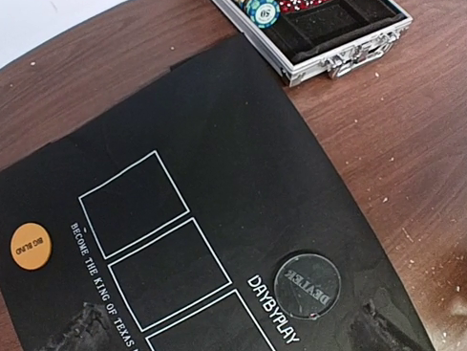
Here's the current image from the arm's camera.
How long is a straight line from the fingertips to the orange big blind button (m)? 0.281
